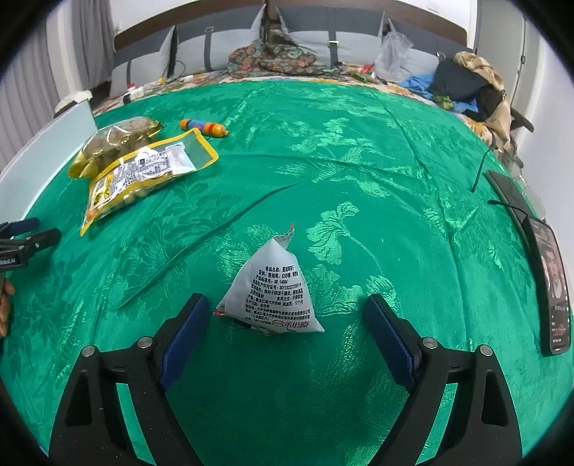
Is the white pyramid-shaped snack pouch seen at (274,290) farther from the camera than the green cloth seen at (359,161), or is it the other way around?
green cloth
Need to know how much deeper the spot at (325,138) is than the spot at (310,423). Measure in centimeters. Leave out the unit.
15.2
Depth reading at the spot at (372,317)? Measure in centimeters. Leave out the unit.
10.1
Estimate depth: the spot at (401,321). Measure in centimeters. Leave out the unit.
8.4
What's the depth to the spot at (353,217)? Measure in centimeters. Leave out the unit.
15.6
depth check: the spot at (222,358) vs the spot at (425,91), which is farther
spot at (425,91)
